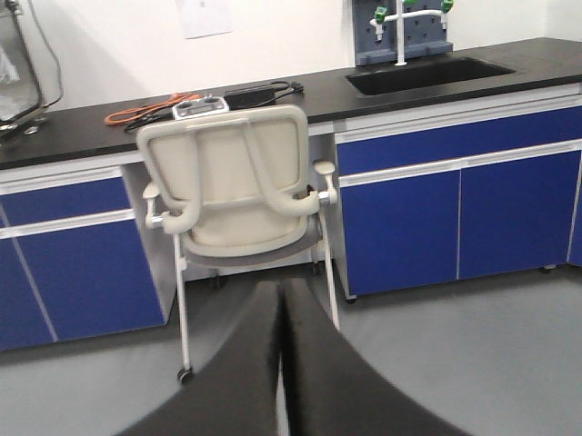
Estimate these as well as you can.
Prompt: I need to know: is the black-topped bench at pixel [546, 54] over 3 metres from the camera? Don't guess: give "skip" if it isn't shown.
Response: no

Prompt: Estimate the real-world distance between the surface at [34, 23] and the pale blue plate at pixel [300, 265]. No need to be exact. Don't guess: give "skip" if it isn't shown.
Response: skip

